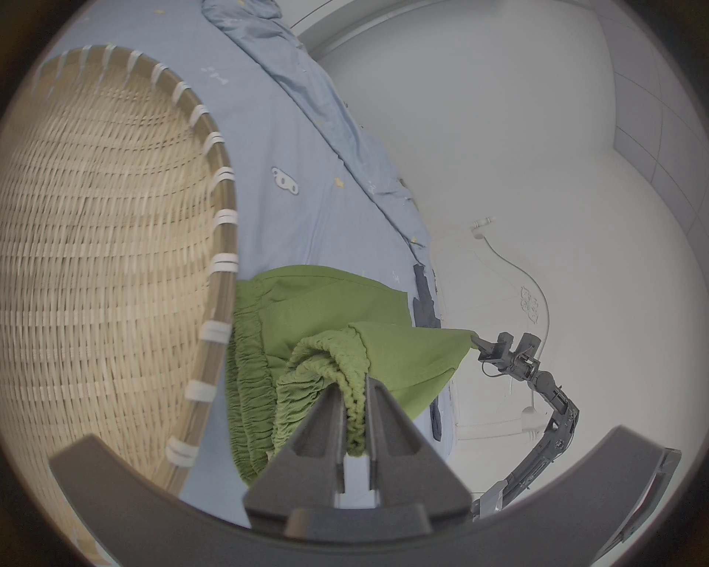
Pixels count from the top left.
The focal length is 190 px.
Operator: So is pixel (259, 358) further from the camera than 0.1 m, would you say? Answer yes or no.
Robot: yes
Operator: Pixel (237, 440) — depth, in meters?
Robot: 0.109 m
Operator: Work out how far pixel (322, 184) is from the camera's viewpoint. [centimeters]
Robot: 34.0 cm
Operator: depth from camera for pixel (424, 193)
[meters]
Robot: 1.670 m
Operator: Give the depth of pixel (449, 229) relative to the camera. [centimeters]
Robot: 139.8 cm
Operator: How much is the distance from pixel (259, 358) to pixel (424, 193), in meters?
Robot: 1.935 m
